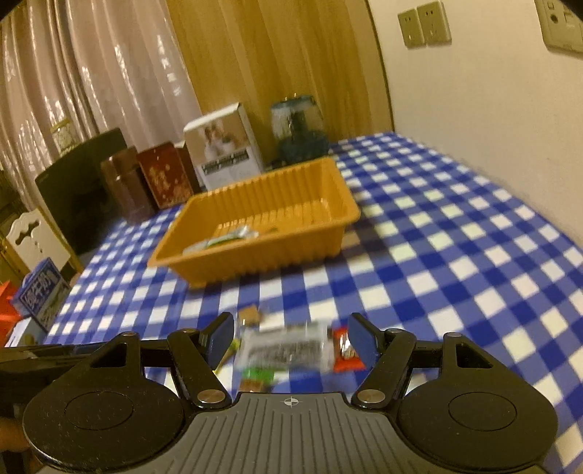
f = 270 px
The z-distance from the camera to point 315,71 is 60 cm.
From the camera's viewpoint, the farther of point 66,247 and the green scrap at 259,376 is point 66,247.
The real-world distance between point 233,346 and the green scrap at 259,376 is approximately 6 cm.
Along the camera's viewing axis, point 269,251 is 32 cm out.
